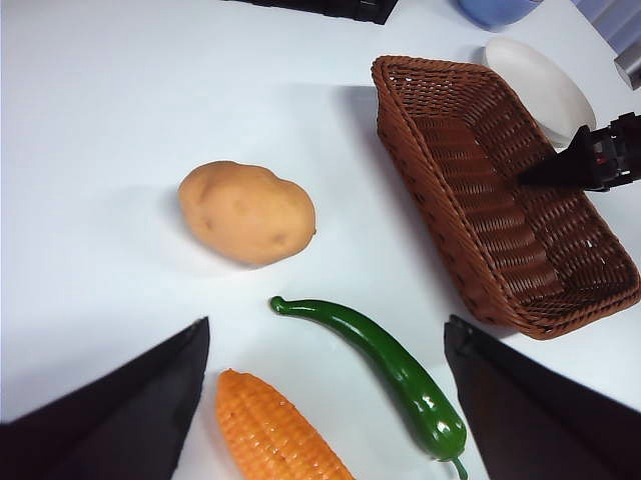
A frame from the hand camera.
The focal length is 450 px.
### The corn located at <275, 435> within 9.4 in of the fingers' ends? True or false?
true

